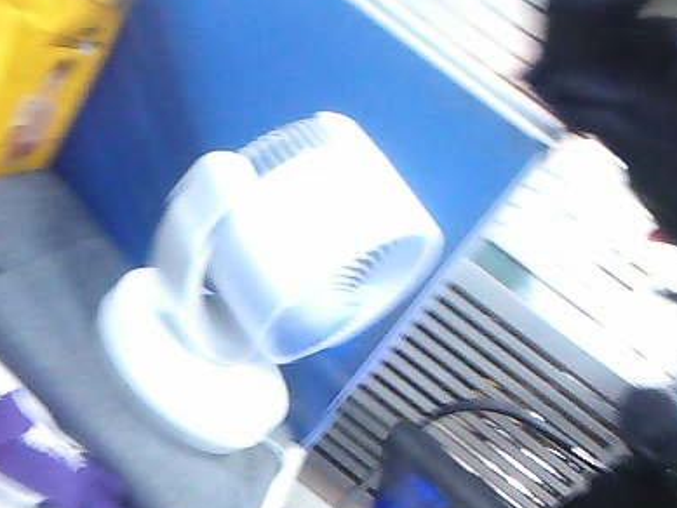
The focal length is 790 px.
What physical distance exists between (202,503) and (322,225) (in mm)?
249

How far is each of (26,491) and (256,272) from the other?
24.5cm

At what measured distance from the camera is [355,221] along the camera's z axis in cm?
67.5

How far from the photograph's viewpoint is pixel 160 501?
2.019 ft

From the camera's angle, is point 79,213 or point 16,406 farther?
point 79,213

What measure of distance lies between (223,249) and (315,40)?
0.24 m

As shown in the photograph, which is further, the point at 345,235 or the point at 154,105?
the point at 154,105

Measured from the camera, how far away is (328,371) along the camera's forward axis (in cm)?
88.2

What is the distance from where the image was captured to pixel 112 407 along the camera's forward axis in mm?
655

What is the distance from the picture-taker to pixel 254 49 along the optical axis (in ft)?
2.62

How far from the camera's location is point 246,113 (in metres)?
0.81

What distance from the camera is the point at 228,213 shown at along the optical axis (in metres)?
0.68

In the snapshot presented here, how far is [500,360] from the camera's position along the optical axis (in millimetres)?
2047

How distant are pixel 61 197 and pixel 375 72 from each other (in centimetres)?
37.4

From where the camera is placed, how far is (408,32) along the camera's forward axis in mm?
755

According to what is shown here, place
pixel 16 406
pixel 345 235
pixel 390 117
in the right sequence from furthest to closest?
pixel 390 117 > pixel 345 235 > pixel 16 406

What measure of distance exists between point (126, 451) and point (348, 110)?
0.38 meters

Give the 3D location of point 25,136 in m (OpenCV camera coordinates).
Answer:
(-0.336, -0.126, 0.825)

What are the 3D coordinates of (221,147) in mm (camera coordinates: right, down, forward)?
(-123, -113, 825)

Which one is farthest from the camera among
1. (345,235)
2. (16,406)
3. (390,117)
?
(390,117)

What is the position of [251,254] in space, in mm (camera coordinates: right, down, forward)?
(-75, 1, 673)

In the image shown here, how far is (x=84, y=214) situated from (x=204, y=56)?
22.4cm

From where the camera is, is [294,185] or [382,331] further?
[382,331]
